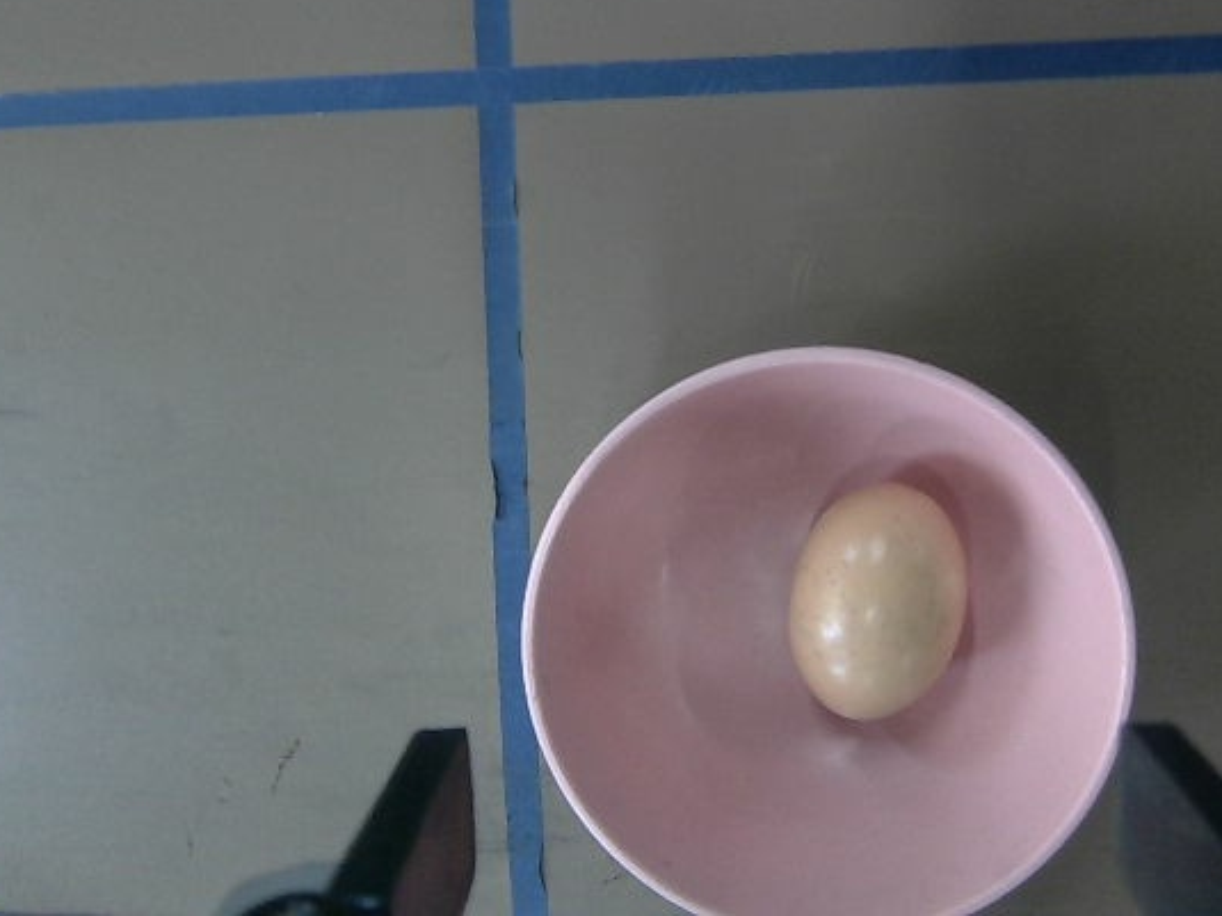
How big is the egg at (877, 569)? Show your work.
Real size ≈ 5.6 cm
Edges: (877, 485), (877, 718)
Apparent size = 718 - 485 = 233 px
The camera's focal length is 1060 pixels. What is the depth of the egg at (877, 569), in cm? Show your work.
Distance from the camera = focal length * real size / apparent size = 1060 * 5.6 / 233 = 25.5 cm
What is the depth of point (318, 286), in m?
0.29
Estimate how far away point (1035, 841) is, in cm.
23.5
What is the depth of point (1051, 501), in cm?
23.8
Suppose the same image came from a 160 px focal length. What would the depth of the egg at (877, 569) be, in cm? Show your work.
Distance from the camera = focal length * real size / apparent size = 160 * 5.6 / 233 = 3.8 cm
